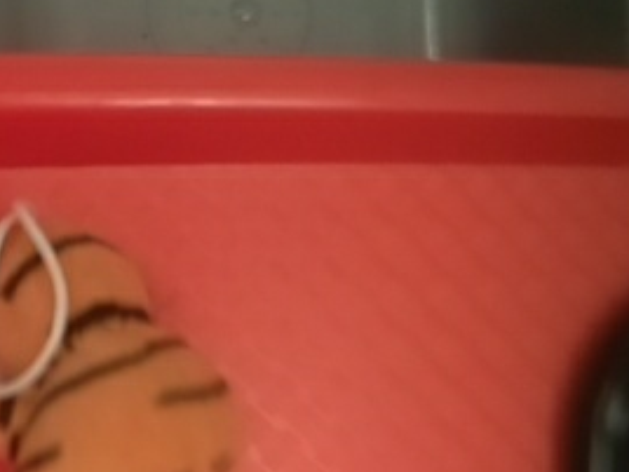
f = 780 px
The tiger at 92,412 has a depth from the camera of 10.7 cm.
The picture puts pixel 29,334 at a depth of 11.5 cm.
Out of pixel 130,402 and pixel 430,261, the one further from the camera is pixel 430,261.
Seen from the camera, pixel 69,193 lies at a depth of 15.1 cm.
Out of pixel 141,407 and pixel 529,132, closest to the camera is pixel 141,407.
